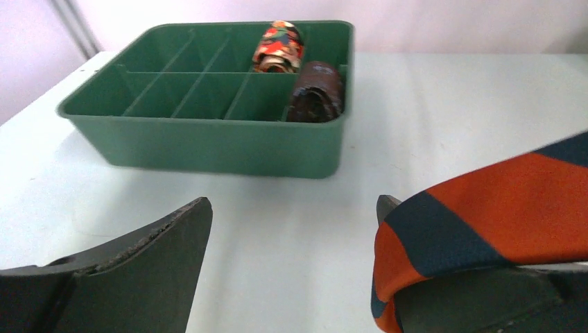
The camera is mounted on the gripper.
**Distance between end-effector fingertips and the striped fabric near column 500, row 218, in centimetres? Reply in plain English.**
approx 10.0 cm

